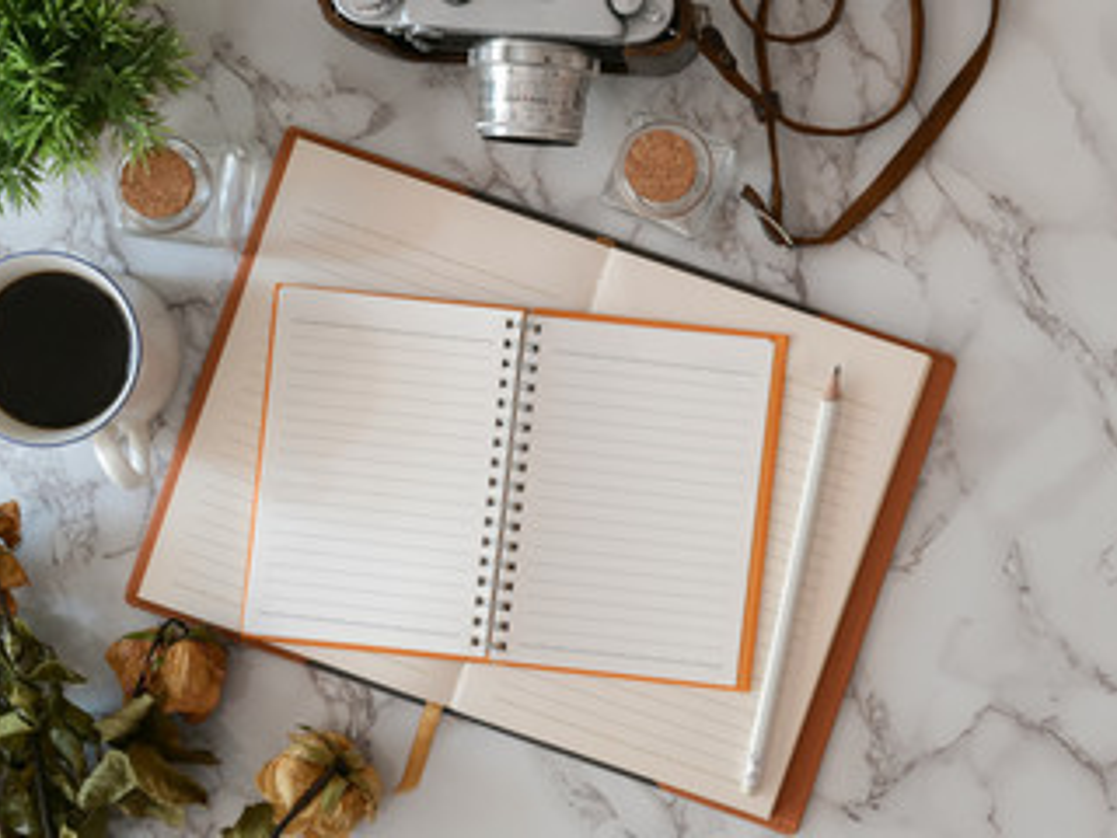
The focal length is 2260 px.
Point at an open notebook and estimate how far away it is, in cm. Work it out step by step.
Pixel: (514, 483)
Edges: (263, 462), (766, 511)
Apparent size = √((766 - 263)² + (511 - 462)²) = 505 px
Physical size ≈ 20.8 cm
Distance = focal length · physical size / apparent size = 2260 · 20.8 / 505 = 93.1 cm
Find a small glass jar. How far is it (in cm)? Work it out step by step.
Pixel: (190, 193)
Edges: (109, 193), (260, 190)
Apparent size = √((260 - 109)² + (193 - 190)²) = 151 px
Physical size ≈ 6.2 cm
Distance = focal length · physical size / apparent size = 2260 · 6.2 / 151 = 92.8 cm
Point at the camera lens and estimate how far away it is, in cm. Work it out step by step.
Pixel: (532, 92)
Edges: (469, 61), (584, 116)
Apparent size = √((584 - 469)² + (116 - 61)²) = 127 px
Physical size ≈ 5.0 cm
Distance = focal length · physical size / apparent size = 2260 · 5.0 / 127 = 89.0 cm
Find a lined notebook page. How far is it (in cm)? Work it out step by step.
Pixel: (340, 253)
Edges: (179, 609), (438, 190)
Apparent size = √((438 - 179)² + (609 - 190)²) = 493 px
Physical size ≈ 20.5 cm
Distance = focal length · physical size / apparent size = 2260 · 20.5 / 493 = 94.0 cm
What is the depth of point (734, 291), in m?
0.94
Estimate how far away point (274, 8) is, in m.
0.94
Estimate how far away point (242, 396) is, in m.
0.94
